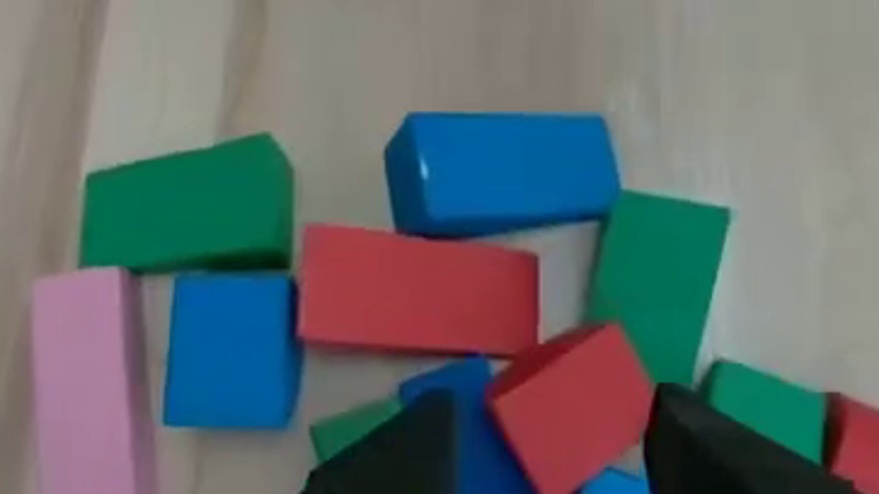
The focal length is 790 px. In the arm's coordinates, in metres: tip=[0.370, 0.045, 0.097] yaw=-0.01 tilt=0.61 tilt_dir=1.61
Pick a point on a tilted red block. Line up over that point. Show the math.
Tilted red block: at (572, 410)
Spot straight below the gripper: (543, 442)
Error right in the image: about 0.007 m
Error up in the image: about 0.008 m
Image right, in the arm's axes = (cos(yaw), sin(yaw)) = (cos(-0.01), sin(-0.01)) = (1.000, -0.010)
Image up, in the arm's axes = (-sin(yaw), cos(yaw)) = (0.010, 1.000)
Move = error right * image right + error up * image up = 0.007 * (1.000, -0.010) + 0.008 * (0.010, 1.000) = (0.007, 0.008) m
Target = tip + move = (0.370, 0.045) + (0.007, 0.008) = (0.377, 0.053) m
Length of the move = sqrt(0.007^2 + 0.008^2) = 0.011 m
Lined up before moving (within 0.02 m)? 0.011 < 0.02, so yes
